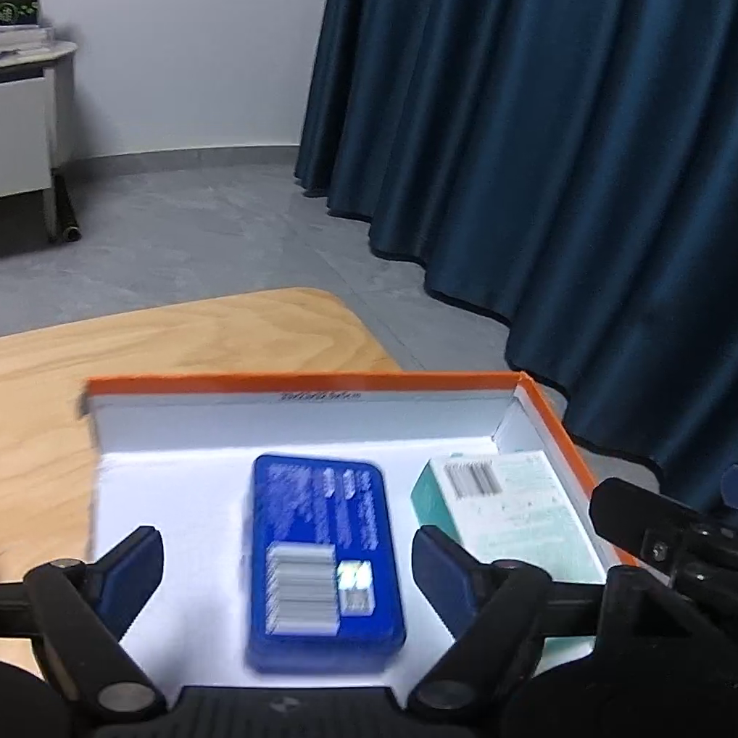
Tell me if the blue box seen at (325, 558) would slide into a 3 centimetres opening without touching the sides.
No
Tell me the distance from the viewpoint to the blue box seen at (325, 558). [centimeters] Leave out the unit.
20
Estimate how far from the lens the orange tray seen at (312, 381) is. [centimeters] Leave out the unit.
25
